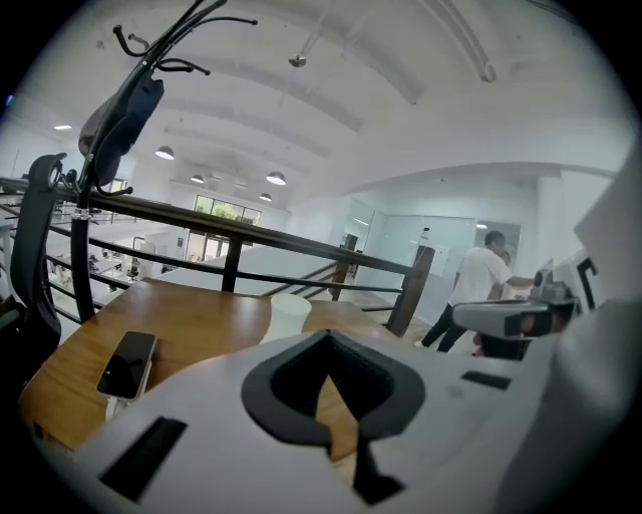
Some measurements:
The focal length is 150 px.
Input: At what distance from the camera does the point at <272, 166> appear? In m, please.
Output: 4.29 m
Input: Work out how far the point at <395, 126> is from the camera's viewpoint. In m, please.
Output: 1.88 m
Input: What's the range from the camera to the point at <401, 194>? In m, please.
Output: 3.47 m
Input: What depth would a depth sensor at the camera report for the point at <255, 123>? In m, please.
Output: 2.75 m
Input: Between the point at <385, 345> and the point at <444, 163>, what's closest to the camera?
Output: the point at <385, 345>
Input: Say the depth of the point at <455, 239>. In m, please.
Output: 2.53 m
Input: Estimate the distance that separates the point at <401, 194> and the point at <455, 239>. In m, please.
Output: 1.72 m
